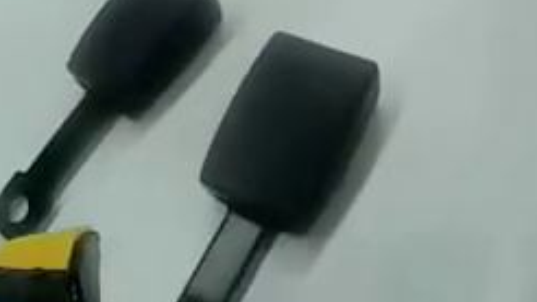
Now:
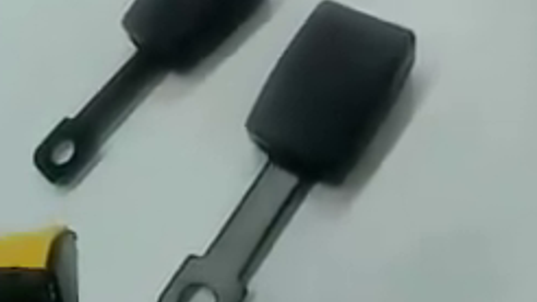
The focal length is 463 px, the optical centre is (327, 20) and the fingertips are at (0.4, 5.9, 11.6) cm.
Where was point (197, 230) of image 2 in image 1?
[162, 289]
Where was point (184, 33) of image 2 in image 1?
[133, 74]
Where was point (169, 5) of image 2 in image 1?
[115, 45]
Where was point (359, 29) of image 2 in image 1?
[316, 64]
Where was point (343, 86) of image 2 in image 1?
[302, 130]
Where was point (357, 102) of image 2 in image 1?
[318, 146]
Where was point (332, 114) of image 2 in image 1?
[291, 161]
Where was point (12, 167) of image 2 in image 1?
out of view
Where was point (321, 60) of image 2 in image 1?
[277, 102]
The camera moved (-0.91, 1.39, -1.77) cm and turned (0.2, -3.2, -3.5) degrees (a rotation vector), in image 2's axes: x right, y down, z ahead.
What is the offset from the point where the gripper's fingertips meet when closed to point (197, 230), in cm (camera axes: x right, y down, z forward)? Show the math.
Match in image 1: (162, 289)
Lens distortion: too large to triangulate
Depth by eye: about 16.8 cm
Right of the camera: about -5.2 cm
Down from the camera: about 8.4 cm
From the fingertips = (right, down, depth) - fingertips = (-5.2, 8.4, 16.8) - (0.4, 5.9, 11.6) = (-5.6, 2.5, 5.2) cm
Between the fingers? no
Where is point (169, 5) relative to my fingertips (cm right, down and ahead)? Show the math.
Match in image 1: (115, 45)
Lens distortion: large, but it mostly cancels out here
With the camera's turn undone = (115, 45) rotated by (-0.2, 3.2, 3.5) degrees = (144, 34)
Disparity in y = 34 - 5 = 29 px
Pixels from centre = 34 - 20 = 14 px
Depth = (focal length * move down - pixels from centre * move ahead) / disparity = (463 * 1.39 - 14 * (-1.77)) / 29 = (643.57 - (-24.78)) / 29 = 668.35 / 29 = 23.0 cm
Right of the camera: about -8.2 cm
Down from the camera: about -0.8 cm
From the fingertips = (right, down, depth) - fingertips = (-8.2, -0.8, 23.0) - (0.4, 5.9, 11.6) = (-8.6, -6.7, 11.4) cm
Between the fingers? no
